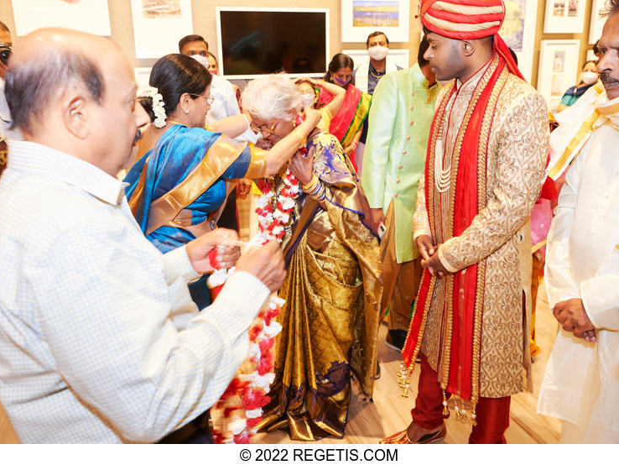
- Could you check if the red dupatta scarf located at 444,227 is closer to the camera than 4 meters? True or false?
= true
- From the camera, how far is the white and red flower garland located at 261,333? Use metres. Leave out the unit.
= 2.04
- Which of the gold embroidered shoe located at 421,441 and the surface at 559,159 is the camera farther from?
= gold embroidered shoe located at 421,441
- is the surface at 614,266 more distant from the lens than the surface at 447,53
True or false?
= false
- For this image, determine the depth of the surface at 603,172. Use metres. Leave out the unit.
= 1.59
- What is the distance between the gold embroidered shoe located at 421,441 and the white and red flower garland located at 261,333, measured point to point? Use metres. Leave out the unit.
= 0.75
